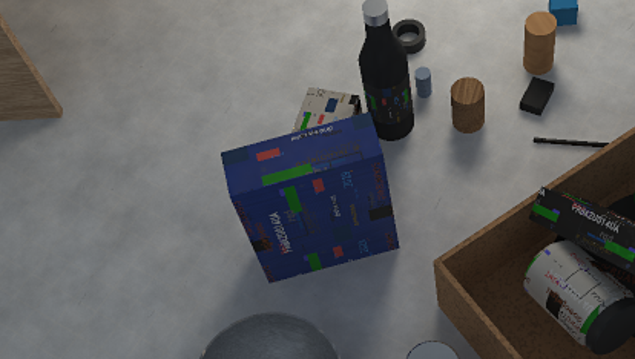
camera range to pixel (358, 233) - 1.2m
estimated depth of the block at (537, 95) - 1.3m
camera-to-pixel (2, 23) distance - 1.3m
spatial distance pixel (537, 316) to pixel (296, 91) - 0.5m
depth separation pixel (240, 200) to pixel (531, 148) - 0.2m
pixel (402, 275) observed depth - 1.2m
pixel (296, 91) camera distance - 1.4m
